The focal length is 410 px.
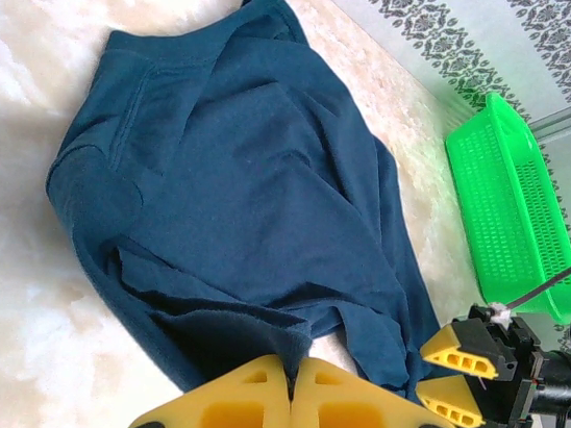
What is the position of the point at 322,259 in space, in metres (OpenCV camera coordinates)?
(0.032, 0.040, 0.354)

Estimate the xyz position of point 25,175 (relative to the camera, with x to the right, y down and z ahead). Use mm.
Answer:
(-141, -21, 222)

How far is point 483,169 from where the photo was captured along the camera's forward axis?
632 mm

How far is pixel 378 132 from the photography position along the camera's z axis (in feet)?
1.776

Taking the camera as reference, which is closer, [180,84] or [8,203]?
[8,203]

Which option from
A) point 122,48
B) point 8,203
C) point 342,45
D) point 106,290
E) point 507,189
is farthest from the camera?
point 507,189

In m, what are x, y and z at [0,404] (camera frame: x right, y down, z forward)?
(-0.130, 0.087, 0.182)

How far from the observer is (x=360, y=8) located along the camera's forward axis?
1.906 feet

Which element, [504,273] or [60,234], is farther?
[504,273]

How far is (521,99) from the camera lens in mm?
769

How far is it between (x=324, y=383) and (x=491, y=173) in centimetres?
63.0

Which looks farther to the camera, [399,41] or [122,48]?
[399,41]

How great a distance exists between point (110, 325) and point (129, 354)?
20mm

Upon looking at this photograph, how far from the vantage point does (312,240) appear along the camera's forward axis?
1.155 ft

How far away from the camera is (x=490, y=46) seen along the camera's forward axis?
2.135 feet

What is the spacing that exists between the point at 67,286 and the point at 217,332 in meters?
0.147

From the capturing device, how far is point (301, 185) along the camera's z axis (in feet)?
1.180

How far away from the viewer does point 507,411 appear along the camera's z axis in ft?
1.130

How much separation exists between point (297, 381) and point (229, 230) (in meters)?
0.232

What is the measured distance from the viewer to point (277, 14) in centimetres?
41.4

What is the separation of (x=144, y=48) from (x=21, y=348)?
212mm

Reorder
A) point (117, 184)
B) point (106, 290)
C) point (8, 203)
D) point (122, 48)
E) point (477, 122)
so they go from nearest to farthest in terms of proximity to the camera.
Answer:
point (106, 290), point (8, 203), point (117, 184), point (122, 48), point (477, 122)

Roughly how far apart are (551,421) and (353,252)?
594mm
